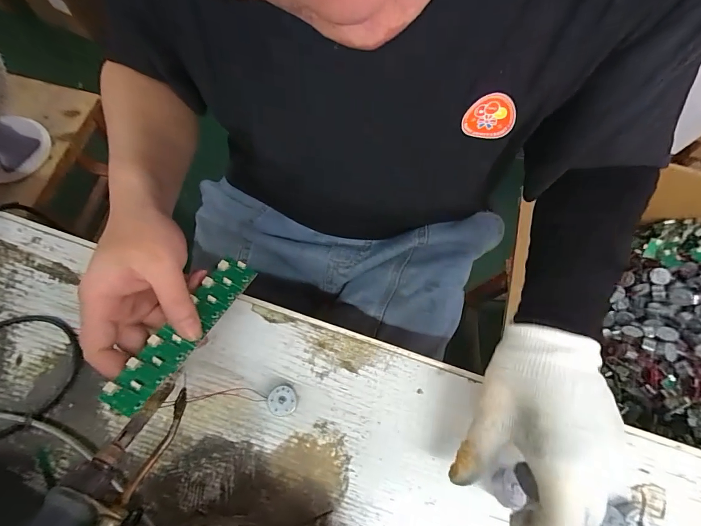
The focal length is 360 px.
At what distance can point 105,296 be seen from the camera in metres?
0.248

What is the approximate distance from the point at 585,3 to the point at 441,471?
13.07 inches

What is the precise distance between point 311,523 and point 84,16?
5.003ft

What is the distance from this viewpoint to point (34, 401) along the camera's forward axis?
28.2cm

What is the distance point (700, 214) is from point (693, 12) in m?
0.458

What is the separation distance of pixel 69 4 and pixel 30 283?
1.296m

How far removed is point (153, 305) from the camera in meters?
0.291

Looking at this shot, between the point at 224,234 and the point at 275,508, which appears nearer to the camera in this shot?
the point at 275,508

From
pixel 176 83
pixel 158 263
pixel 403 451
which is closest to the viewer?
pixel 158 263

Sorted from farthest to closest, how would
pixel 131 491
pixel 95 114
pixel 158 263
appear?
pixel 95 114 → pixel 158 263 → pixel 131 491

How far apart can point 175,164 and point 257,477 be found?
28.6cm

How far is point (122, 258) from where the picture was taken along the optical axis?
25.3cm

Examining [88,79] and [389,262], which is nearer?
[389,262]

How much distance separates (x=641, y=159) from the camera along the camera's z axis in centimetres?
30.0

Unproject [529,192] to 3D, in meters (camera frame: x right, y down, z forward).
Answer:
(0.177, -0.070, 0.356)

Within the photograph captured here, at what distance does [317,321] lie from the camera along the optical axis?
325 mm

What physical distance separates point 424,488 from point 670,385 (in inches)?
14.27

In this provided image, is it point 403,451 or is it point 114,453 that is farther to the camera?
point 403,451

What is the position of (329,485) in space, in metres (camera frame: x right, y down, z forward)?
(-0.017, 0.175, 0.282)

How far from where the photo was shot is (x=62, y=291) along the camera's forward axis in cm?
31.5

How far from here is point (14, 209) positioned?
34.8 centimetres

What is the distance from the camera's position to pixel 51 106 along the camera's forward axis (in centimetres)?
72.7

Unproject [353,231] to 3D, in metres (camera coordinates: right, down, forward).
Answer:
(0.003, -0.043, 0.484)
